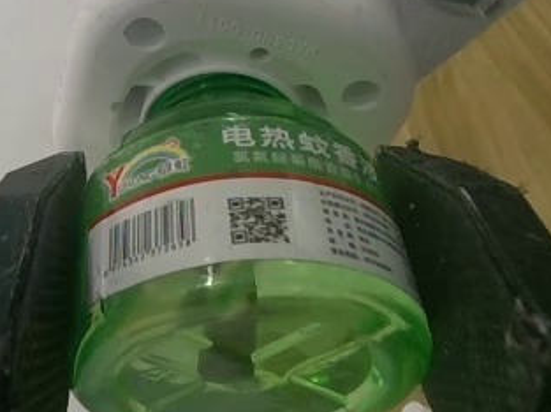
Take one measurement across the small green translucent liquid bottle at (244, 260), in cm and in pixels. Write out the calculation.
Physical size ≈ 3.6 cm
Endpoints: (85, 251), (407, 271)
Size in pixels = √((407 − 85)² + (271 − 251)²) = 323 px
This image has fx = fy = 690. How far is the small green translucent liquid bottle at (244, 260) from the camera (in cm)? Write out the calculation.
Depth = focal length × physical size ÷ size in pixels = 690 × 3.6 ÷ 323 = 7.7 cm
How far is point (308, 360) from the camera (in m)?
0.08
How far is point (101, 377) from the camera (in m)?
0.08
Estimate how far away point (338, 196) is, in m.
0.08
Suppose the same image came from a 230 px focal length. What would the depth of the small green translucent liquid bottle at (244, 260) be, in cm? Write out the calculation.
Depth = focal length × physical size ÷ size in pixels = 230 × 3.6 ÷ 323 = 2.6 cm
